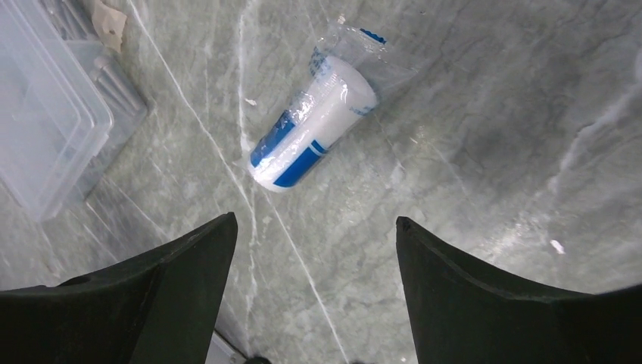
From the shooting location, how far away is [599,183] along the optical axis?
0.14 m

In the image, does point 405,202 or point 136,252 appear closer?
point 405,202

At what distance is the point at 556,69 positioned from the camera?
13.3cm

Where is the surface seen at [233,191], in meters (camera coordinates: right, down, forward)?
(-0.070, 0.008, 0.246)

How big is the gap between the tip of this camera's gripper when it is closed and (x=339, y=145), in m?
0.06

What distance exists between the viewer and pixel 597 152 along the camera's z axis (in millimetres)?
137

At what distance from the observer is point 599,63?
0.13 metres

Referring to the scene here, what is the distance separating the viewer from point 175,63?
22.9cm

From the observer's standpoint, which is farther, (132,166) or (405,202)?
(132,166)

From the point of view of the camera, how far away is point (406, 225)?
0.421 feet

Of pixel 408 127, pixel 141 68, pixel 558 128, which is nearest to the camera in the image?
pixel 558 128

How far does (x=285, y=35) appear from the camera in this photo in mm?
183

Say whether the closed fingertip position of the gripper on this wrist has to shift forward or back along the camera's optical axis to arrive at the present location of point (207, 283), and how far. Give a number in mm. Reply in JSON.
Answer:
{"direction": "back", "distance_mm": 37}

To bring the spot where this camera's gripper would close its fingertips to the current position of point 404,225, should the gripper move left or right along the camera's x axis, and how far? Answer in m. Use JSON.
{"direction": "right", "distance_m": 0.037}

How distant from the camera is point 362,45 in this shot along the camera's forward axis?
16.6 centimetres

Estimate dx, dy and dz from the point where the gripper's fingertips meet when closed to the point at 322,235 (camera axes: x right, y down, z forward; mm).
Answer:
(3, 18, 72)

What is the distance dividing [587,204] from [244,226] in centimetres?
21.1

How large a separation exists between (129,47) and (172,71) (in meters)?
0.05

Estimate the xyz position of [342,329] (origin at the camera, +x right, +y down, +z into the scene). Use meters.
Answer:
(0.012, 0.111, 0.244)

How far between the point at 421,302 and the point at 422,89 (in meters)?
0.10

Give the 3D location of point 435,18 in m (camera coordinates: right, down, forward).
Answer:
(0.049, -0.073, 0.147)

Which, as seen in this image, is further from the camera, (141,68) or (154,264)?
(141,68)

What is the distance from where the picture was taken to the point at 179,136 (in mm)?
253

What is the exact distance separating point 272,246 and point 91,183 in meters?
0.22

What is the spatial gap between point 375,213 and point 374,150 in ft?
0.13

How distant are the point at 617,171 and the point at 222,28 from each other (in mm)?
216

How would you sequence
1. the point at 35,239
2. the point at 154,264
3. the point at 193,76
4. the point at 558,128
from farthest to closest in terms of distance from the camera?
the point at 35,239, the point at 193,76, the point at 558,128, the point at 154,264
